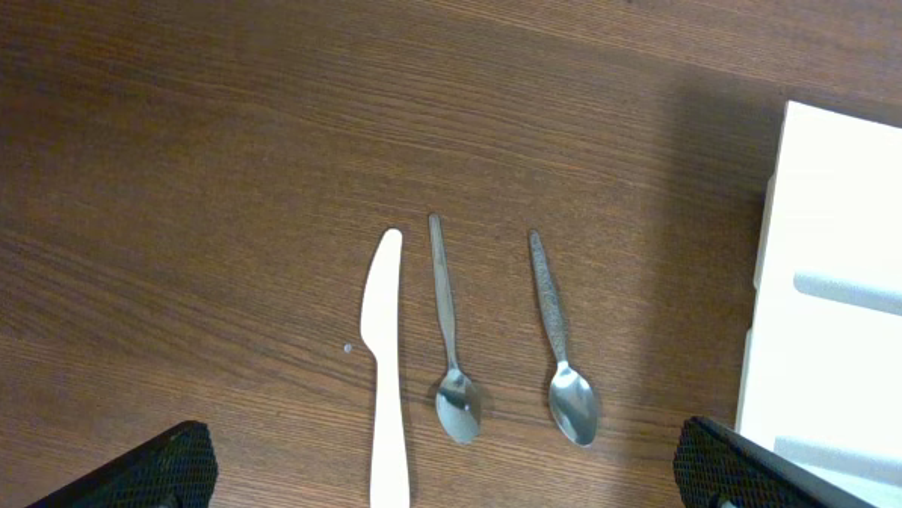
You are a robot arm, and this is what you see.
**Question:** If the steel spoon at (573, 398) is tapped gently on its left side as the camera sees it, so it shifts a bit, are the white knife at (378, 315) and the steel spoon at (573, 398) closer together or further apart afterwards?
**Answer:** further apart

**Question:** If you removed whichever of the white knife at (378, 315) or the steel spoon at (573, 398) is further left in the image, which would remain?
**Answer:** the steel spoon

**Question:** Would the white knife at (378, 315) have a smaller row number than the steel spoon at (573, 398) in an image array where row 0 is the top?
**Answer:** yes

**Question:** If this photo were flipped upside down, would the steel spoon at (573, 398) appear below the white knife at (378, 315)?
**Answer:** no

